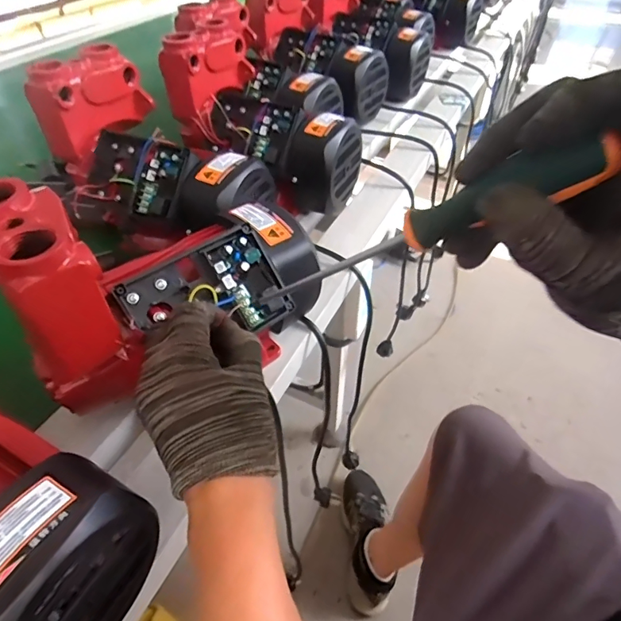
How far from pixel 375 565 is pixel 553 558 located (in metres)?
0.52

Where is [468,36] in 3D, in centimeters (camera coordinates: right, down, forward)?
(39.7, -68.8, 112.3)

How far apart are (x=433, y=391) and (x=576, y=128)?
46.33 inches

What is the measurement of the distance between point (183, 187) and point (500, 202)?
36.4 centimetres

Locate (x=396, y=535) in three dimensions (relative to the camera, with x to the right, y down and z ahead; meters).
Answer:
(0.173, 0.452, 0.899)

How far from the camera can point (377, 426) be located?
1.24 metres

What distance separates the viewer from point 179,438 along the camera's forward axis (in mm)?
267

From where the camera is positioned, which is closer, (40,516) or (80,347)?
(40,516)

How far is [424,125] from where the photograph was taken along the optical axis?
83.7cm

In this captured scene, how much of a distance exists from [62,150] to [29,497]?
0.41 metres

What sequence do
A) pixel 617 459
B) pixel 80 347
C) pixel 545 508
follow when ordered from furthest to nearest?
pixel 617 459
pixel 545 508
pixel 80 347

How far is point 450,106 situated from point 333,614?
3.550ft

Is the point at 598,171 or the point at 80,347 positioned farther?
the point at 80,347

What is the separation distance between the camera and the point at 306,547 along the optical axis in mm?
1010

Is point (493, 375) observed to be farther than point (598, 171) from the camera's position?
Yes

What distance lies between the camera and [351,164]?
0.60 m

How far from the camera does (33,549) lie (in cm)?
22.1

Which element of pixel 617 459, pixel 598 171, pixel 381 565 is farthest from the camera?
pixel 617 459

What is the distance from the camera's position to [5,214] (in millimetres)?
280

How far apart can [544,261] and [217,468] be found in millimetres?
203

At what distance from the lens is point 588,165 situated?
18.5 cm

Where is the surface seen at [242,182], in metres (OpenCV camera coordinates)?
(-0.074, -0.141, 0.491)

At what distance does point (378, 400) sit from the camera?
127.6 cm
